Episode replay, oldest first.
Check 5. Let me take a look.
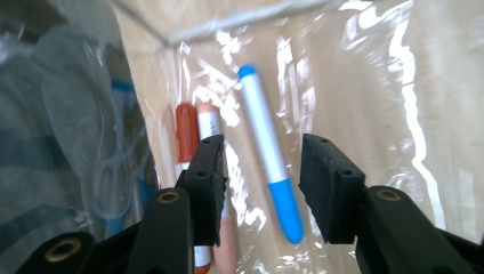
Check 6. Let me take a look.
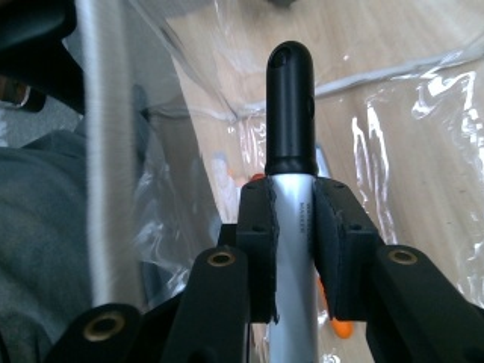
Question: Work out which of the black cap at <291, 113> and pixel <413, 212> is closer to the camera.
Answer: black cap at <291, 113>

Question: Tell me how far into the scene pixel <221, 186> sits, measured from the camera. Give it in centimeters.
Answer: 27.9

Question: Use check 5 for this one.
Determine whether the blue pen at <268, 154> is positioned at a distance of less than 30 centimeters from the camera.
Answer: yes

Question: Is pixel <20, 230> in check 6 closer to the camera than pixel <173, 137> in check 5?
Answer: no

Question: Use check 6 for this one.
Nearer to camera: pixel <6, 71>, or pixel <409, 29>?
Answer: pixel <409, 29>

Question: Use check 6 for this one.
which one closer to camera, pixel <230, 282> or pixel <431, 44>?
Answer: pixel <230, 282>

